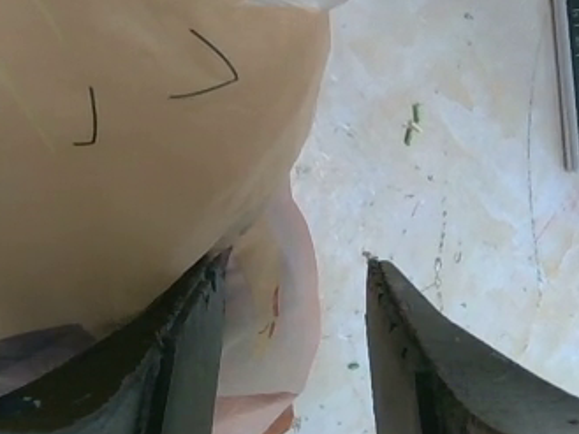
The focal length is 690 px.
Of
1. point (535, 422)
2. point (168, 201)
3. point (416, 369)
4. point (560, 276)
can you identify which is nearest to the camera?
point (535, 422)

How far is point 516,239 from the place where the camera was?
9.18 inches

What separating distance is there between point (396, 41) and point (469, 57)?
0.089 feet

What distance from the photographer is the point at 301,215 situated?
8.02 inches

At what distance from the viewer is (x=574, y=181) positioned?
0.789 feet

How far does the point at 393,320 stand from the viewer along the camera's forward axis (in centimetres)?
11.2

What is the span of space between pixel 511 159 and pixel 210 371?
14.2 cm

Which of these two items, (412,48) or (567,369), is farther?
(567,369)

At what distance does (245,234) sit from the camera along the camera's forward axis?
0.574 ft

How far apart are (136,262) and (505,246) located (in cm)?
13.9

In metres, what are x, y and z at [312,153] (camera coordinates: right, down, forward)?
(0.007, -0.019, 0.204)

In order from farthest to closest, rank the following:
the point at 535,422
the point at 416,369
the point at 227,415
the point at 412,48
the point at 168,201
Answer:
the point at 412,48 → the point at 227,415 → the point at 168,201 → the point at 416,369 → the point at 535,422

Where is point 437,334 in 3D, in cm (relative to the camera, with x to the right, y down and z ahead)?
(2.2, 1.7, 10.2)

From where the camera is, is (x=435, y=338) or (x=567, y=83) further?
(x=567, y=83)

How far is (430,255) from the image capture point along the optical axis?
0.221 metres

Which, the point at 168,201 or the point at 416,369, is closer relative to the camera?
the point at 416,369

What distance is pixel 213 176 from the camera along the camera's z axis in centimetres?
14.4

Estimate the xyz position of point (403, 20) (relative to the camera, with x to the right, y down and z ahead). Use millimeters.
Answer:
(36, -61, 212)

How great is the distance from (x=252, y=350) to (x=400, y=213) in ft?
0.213

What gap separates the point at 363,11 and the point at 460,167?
0.059 meters

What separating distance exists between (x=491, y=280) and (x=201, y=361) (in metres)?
0.138

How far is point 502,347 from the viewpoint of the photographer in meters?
0.234

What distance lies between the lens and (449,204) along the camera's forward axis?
8.76 inches
